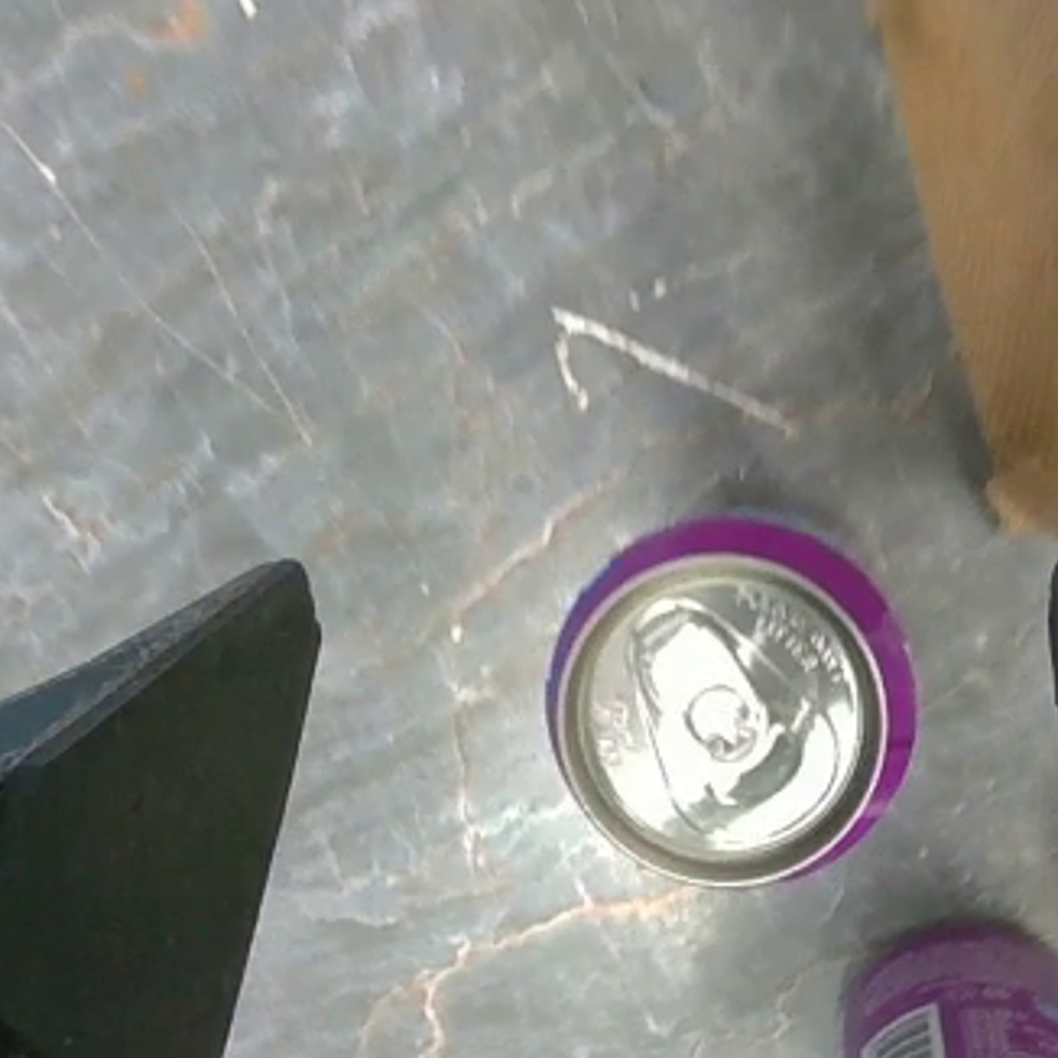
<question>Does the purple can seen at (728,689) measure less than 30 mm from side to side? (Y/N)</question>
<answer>N</answer>
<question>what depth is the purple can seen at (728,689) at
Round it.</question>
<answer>0.21 m</answer>
